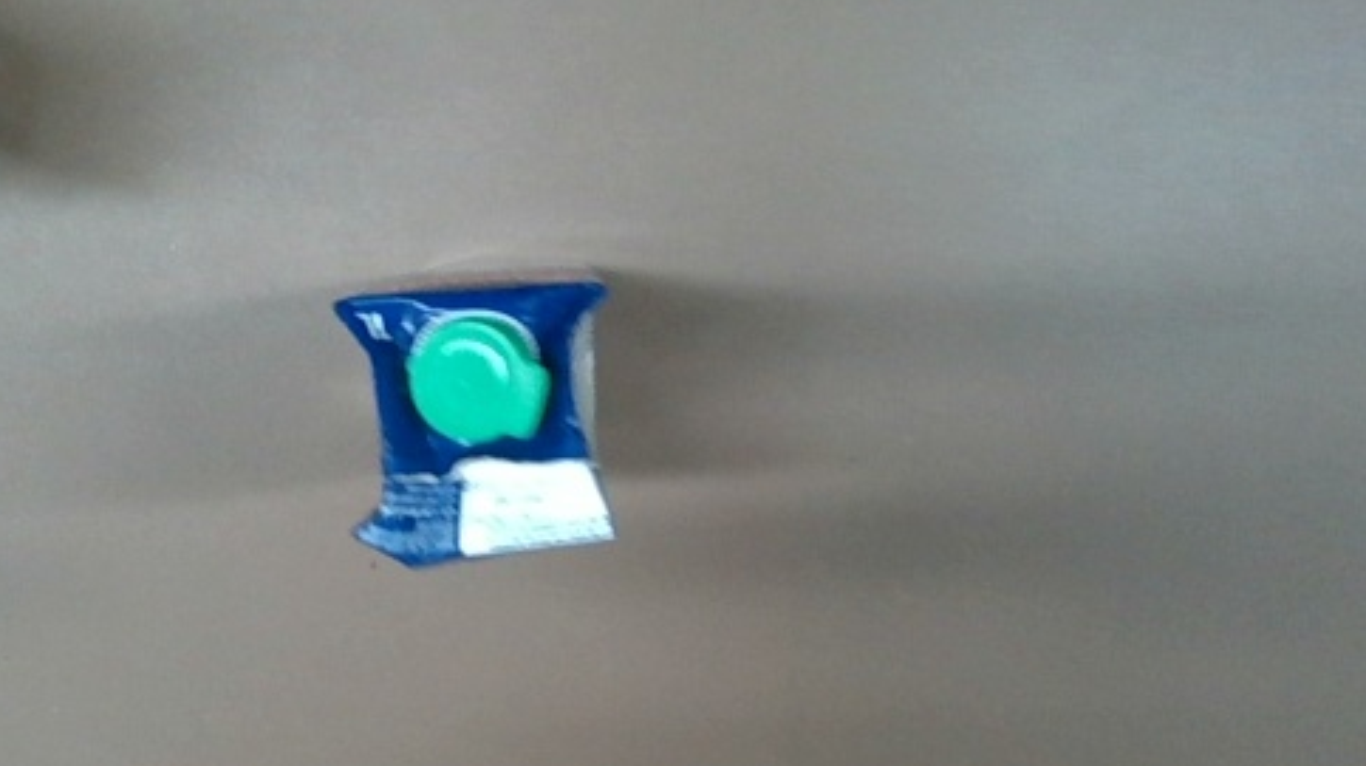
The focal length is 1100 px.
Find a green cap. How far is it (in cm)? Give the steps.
Location: (482, 385)
Endpoints: (408, 380), (550, 380)
Span in pixels = 550 − 408 = 142 px
True span ≈ 3.6 cm
Distance = focal length × true span / span in pixels = 1100 × 3.6 / 142 = 27.9 cm
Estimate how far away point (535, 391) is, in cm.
27.1
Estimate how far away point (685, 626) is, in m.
0.501
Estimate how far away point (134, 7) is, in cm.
44.1
